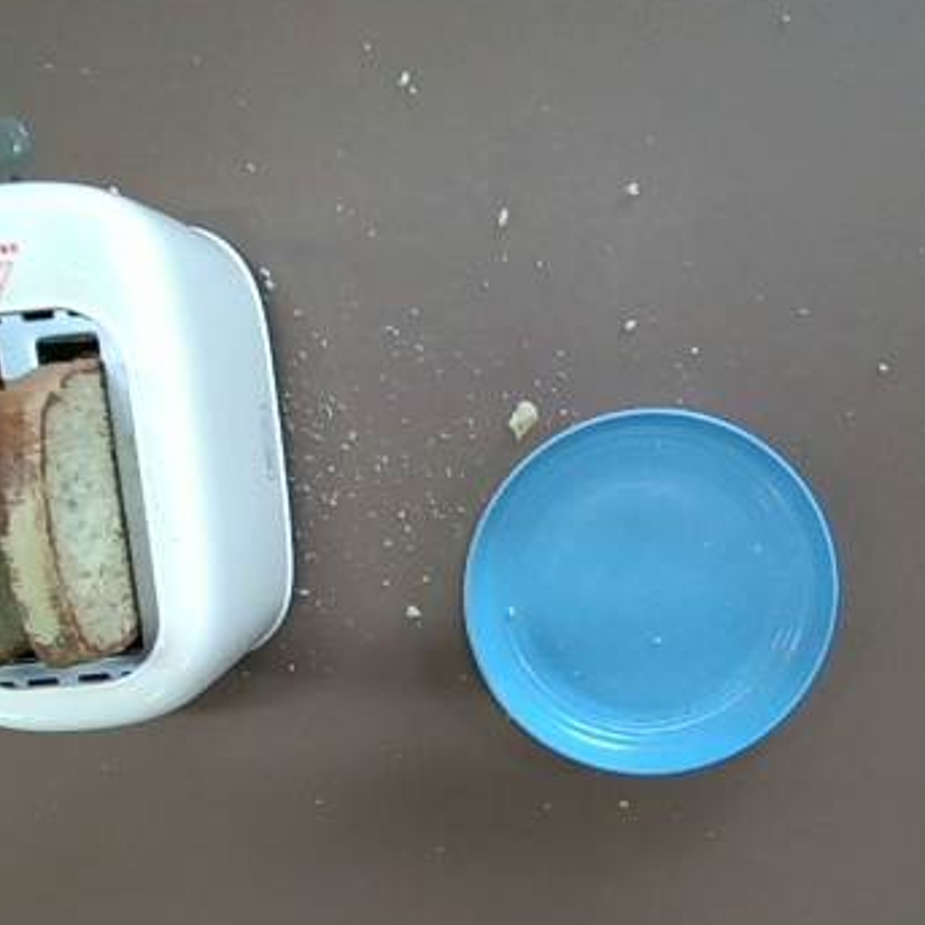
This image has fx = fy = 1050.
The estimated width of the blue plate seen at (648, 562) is 0.20 m.
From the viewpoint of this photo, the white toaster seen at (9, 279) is 0.40 m away.
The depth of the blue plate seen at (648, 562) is 0.57 m.
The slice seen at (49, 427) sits 0.35 m from the camera.
